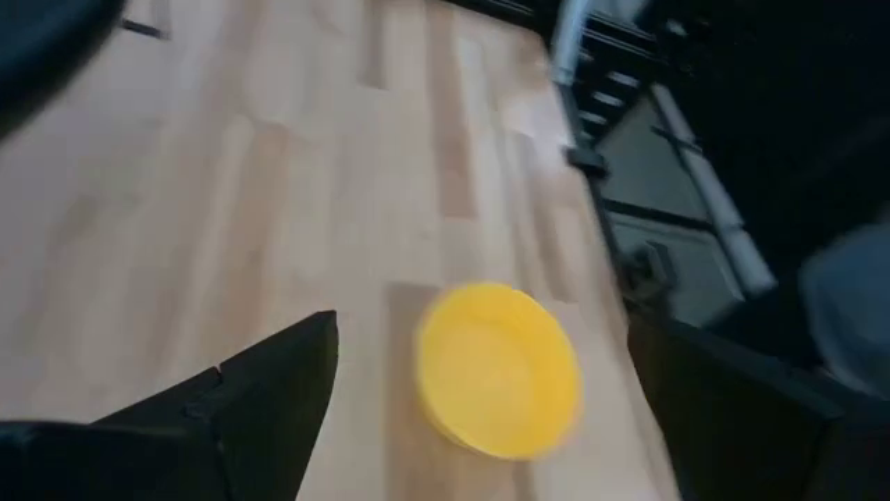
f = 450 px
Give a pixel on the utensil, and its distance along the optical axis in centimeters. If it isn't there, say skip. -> skip
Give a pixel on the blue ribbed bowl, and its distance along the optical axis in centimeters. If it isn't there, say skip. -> skip
